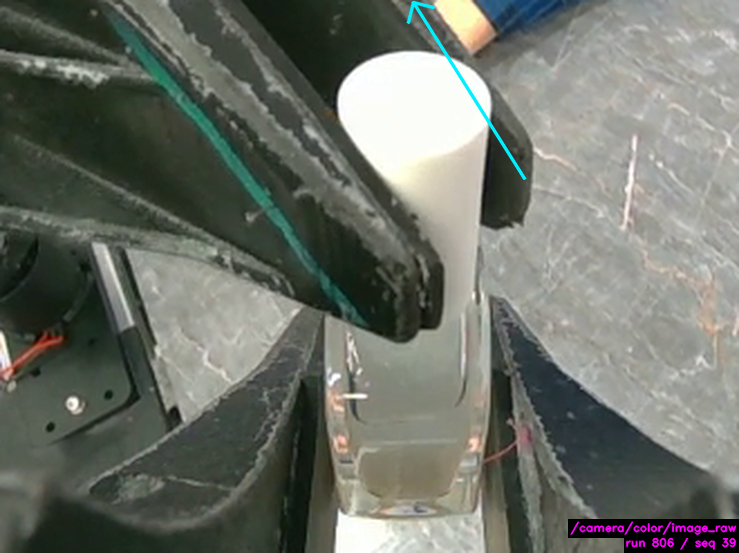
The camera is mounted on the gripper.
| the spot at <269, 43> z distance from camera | 87 mm |
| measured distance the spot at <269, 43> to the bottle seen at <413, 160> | 19 mm |
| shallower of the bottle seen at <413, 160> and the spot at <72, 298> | the bottle seen at <413, 160> |
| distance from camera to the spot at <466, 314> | 106 mm |
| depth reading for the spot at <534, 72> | 582 mm |
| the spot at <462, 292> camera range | 103 mm |
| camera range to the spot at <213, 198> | 97 mm |
